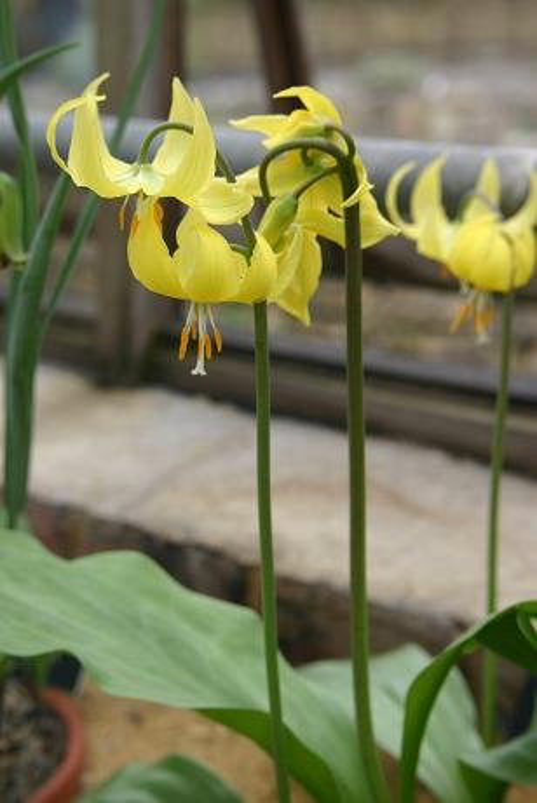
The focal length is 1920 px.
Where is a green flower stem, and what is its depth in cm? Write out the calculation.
Position in the image: (354, 457)
Edges: (328, 143), (375, 802)
Size in the image = √((375 - 328)² + (802 - 143)²) = 661 px
True size ≈ 22.1 cm
Depth = focal length × true size / size in the image = 1920 × 22.1 / 661 = 64.2 cm
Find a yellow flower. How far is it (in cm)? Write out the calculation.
Position in the image: (166, 166)
Edges: (49, 124), (251, 201)
Size in the image = √((251 - 49)² + (201 - 124)²) = 216 px
True size ≈ 5.9 cm
Depth = focal length × true size / size in the image = 1920 × 5.9 / 216 = 52.4 cm
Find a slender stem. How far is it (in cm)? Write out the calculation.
Position in the image: (265, 519)
Edges: (218, 154), (281, 802)
Size in the image = √((281 - 218)² + (802 - 154)²) = 651 px
True size ≈ 22.0 cm
Depth = focal length × true size / size in the image = 1920 × 22.0 / 651 = 64.9 cm
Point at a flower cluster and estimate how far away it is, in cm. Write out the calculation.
Position in the image: (222, 204)
Edges: (51, 152), (396, 232)
Size in the image = √((396 - 51)² + (232 - 152)²) = 354 px
True size ≈ 9.8 cm
Depth = focal length × true size / size in the image = 1920 × 9.8 / 354 = 53.2 cm
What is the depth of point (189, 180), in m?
0.521
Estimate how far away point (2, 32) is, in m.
0.687
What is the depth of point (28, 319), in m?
0.718
